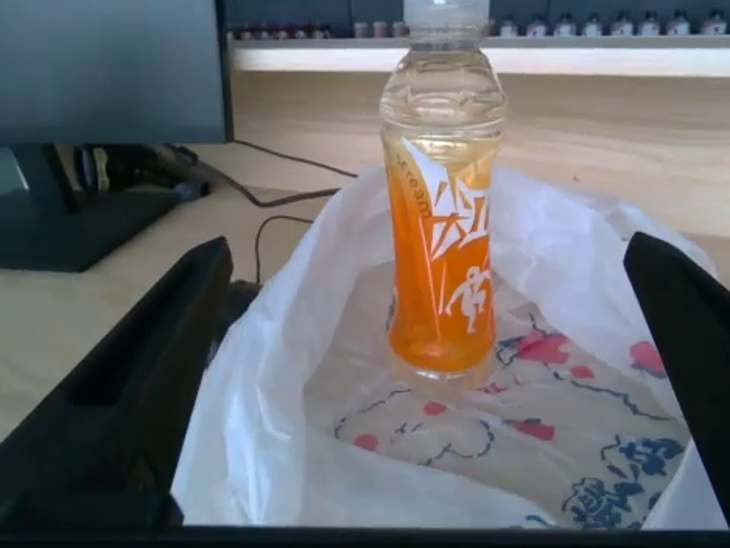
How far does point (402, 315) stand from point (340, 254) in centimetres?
5.7

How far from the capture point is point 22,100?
51.7 centimetres

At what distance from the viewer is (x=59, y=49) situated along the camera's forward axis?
49.1cm

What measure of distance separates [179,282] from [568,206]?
333 mm

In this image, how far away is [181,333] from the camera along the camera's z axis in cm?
9.5

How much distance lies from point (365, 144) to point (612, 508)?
45.0 centimetres

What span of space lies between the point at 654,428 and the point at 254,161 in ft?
1.743

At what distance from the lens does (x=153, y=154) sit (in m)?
0.679

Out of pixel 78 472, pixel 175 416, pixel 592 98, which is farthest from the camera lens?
pixel 592 98

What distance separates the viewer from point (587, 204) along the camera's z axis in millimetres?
370

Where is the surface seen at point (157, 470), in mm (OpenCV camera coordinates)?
(-33, 32, 85)

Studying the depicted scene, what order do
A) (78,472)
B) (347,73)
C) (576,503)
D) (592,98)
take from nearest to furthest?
(78,472)
(576,503)
(592,98)
(347,73)

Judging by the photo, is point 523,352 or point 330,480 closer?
point 330,480

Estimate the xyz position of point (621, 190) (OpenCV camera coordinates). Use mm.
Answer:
(258, -84, 500)

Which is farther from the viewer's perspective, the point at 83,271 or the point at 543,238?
the point at 83,271

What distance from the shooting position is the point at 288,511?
21.3 centimetres

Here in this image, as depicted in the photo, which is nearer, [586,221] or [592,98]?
[586,221]

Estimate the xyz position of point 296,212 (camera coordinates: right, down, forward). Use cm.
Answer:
(-7.8, -7.0, 59.3)

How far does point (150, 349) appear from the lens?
0.088 metres

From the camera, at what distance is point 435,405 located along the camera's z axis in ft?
1.012

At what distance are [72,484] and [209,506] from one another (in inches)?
6.72

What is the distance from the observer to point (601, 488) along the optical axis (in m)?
0.249

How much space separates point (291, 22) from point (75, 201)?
5.194 ft
